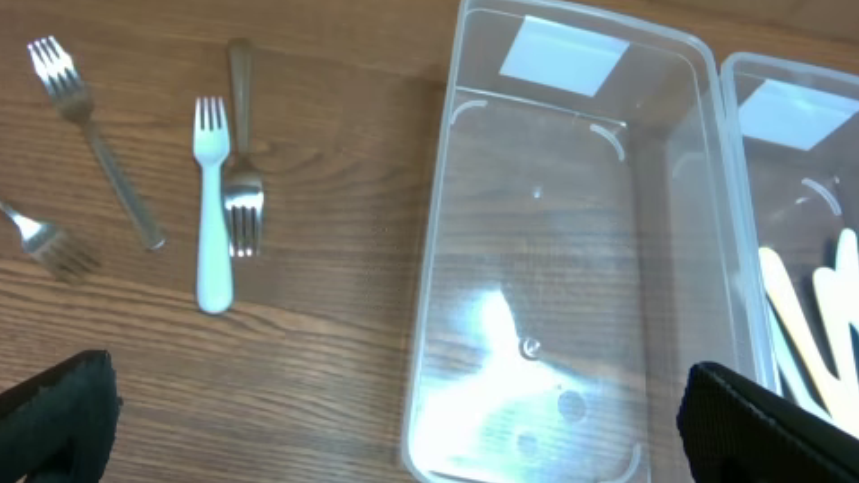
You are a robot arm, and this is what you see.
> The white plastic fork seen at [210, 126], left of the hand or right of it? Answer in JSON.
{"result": "left"}
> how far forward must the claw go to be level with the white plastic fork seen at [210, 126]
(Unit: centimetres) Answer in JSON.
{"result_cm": 32.6}
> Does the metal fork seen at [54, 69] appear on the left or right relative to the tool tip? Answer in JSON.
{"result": "left"}
